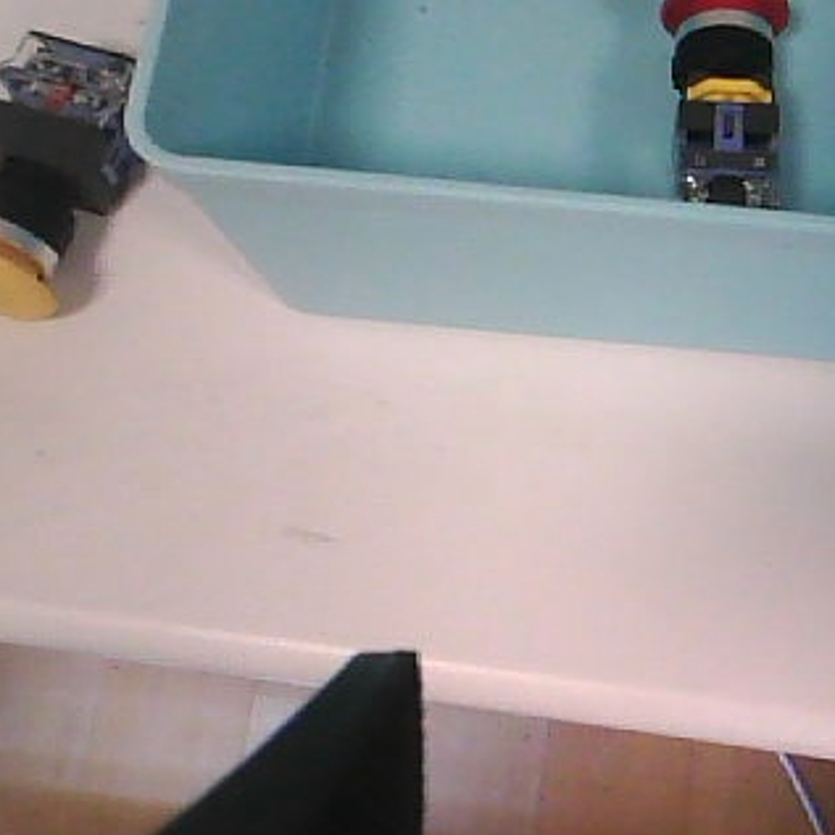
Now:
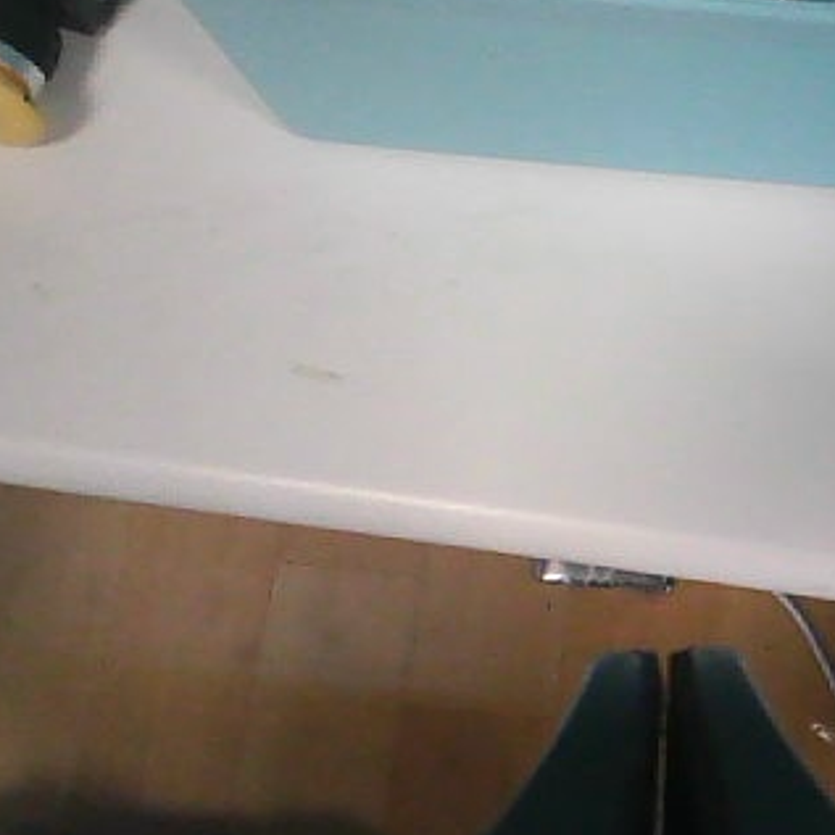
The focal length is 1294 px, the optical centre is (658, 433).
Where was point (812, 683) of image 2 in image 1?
[793, 817]
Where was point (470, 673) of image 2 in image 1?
[447, 807]
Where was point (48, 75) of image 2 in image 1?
[61, 253]
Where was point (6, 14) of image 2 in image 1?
[24, 200]
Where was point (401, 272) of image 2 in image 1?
[390, 439]
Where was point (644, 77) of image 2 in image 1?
[620, 268]
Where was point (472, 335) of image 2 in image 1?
[457, 499]
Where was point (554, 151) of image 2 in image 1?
[537, 326]
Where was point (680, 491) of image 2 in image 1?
[655, 650]
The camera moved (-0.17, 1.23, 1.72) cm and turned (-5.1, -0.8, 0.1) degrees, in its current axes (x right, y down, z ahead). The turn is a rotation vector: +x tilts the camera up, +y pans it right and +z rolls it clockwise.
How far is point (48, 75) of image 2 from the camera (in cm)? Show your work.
In image 1: (61, 253)
Lens distortion: small
With the camera's turn undone = (61, 253) rotated by (5.1, 0.8, -0.1) degrees = (73, 136)
Disparity in y = 136 - 75 = 61 px
Pixels from centre = 136 - 433 = -297 px
Depth = (focal length * move down - pixels from centre * move ahead) / disparity = (1294 * 1.23 - (-297) * 1.72) / 61 = (1591.62 - (-510.84)) / 61 = 2102.46 / 61 = 34.5 cm
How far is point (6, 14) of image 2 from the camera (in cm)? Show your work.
In image 1: (24, 200)
Lens distortion: small
With the camera's turn undone = (24, 200) rotated by (5.1, 0.8, -0.1) degrees = (33, 82)
Disparity in y = 82 - 14 = 68 px
Pixels from centre = 82 - 433 = -351 px
Depth = (focal length * move down - pixels from centre * move ahead) / disparity = (1294 * 1.23 - (-351) * 1.72) / 68 = (1591.62 - (-603.72)) / 68 = 2195.34 / 68 = 32.3 cm
